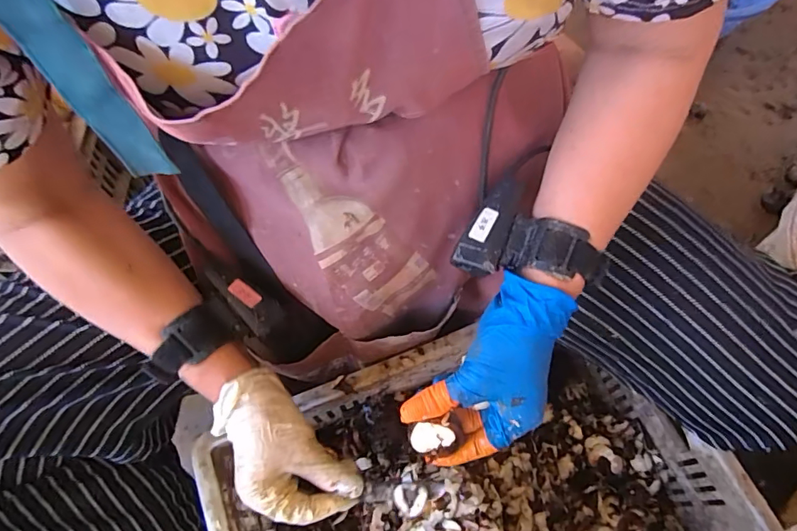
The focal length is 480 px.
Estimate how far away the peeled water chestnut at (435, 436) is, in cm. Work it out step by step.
Edges: (408, 438), (456, 438)
Actual size ~ 3.4 cm
Size in the image = 456 - 408 = 48 px
Distance from the camera = focal length * actual size / size in the image = 480 * 3.4 / 48 = 34.0 cm
